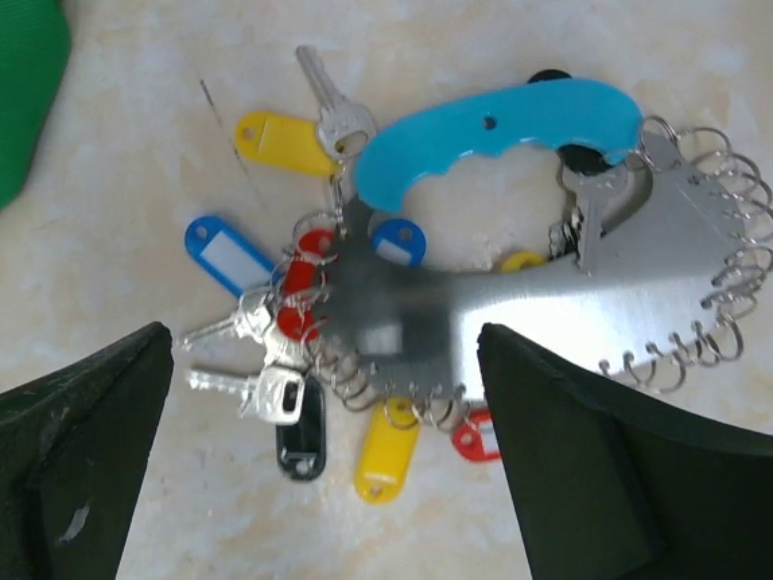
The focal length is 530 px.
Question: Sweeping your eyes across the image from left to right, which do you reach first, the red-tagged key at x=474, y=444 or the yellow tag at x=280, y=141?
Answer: The yellow tag

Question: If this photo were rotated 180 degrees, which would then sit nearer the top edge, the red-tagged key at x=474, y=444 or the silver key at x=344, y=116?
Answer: The red-tagged key

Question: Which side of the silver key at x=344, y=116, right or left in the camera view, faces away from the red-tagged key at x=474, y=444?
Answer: Left

